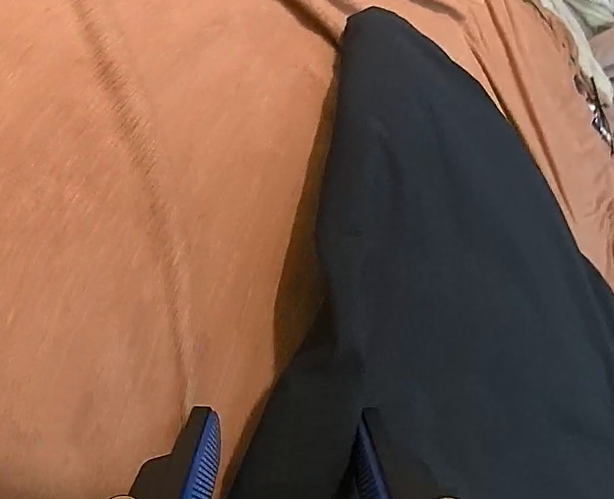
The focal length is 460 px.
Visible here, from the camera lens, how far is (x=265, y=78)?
0.167 meters

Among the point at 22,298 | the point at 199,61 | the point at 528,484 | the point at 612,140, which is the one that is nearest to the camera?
the point at 22,298

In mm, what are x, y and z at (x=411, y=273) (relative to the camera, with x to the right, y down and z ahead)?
(40, 9, 174)

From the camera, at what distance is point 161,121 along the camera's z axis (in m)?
0.131

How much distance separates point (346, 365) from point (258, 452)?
34 mm

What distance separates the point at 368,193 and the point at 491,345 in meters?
0.099

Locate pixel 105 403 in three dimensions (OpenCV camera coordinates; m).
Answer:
(-0.047, 0.035, 0.096)

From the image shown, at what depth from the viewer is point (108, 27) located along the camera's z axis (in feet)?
0.421

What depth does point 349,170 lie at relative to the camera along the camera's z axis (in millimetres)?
163

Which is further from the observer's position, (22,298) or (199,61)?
(199,61)

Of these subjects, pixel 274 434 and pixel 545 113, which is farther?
pixel 545 113

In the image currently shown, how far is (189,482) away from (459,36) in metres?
0.359

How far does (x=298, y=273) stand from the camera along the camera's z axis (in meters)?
0.149

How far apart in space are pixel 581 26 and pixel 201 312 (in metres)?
1.712

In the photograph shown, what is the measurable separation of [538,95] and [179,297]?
1.459 ft

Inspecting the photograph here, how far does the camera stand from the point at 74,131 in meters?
0.112

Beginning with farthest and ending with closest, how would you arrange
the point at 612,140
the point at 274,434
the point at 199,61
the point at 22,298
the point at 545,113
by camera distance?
the point at 612,140 → the point at 545,113 → the point at 199,61 → the point at 274,434 → the point at 22,298

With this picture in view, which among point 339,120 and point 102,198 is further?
point 339,120

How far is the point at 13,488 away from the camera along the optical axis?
0.075 m

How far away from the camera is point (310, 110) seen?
0.178m

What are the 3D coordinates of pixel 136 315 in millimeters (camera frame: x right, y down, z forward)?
(-42, 16, 109)

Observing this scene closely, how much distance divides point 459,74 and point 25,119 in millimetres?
228

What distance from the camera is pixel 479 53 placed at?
1.123 ft
